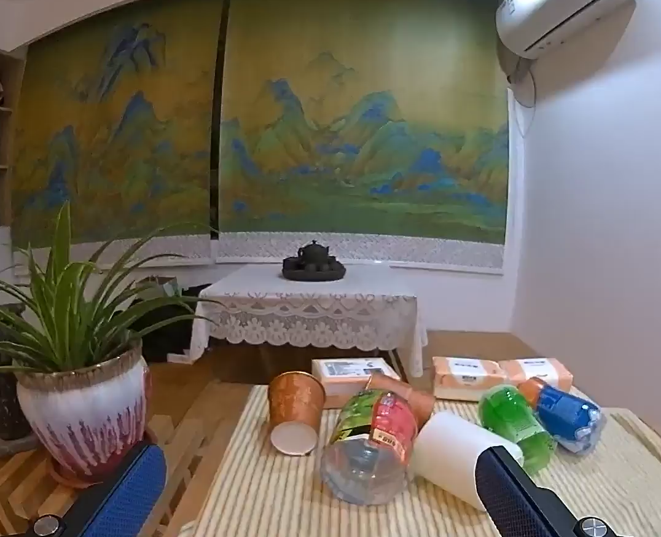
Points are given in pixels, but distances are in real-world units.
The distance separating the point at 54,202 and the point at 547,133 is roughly 269 cm.
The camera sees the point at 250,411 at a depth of 48 cm.
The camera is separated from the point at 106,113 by 175 cm.
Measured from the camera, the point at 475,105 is 176 cm away.
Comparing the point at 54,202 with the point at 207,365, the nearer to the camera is the point at 207,365.
